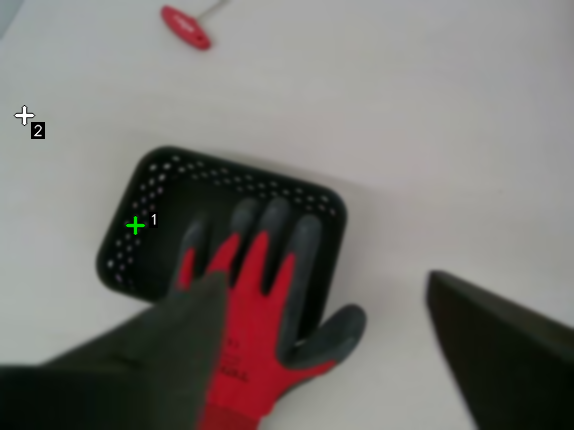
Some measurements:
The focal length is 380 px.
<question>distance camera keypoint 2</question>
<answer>39 centimetres</answer>
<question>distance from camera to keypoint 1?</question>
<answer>34 centimetres</answer>
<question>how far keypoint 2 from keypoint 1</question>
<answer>19 centimetres</answer>
